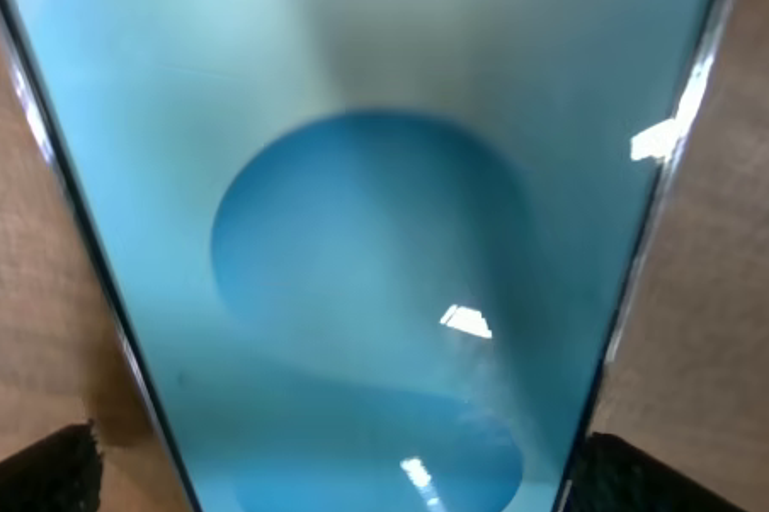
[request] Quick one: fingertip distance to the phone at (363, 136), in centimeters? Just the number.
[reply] 6
